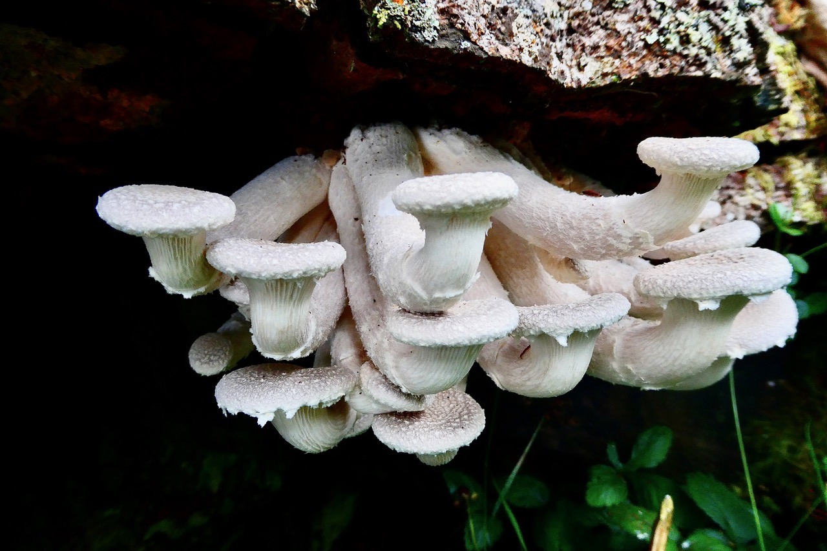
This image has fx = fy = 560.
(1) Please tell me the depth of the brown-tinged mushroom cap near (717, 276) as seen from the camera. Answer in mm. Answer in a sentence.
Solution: Looking through the camera, the brown-tinged mushroom cap near (717, 276) is about 229 mm away.
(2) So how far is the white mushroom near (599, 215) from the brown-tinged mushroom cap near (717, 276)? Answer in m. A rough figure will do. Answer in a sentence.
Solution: The actual distance between the white mushroom near (599, 215) and the brown-tinged mushroom cap near (717, 276) is close to 0.05 m.
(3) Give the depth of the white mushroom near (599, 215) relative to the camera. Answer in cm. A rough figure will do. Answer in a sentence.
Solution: The distance between the lens and the white mushroom near (599, 215) is 24 cm.
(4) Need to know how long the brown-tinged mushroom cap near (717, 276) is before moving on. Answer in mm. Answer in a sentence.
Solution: The actual length of the brown-tinged mushroom cap near (717, 276) is close to 65 mm.
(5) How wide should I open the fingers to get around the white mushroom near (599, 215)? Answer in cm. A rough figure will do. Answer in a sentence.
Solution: The true width of the white mushroom near (599, 215) is 5 cm.
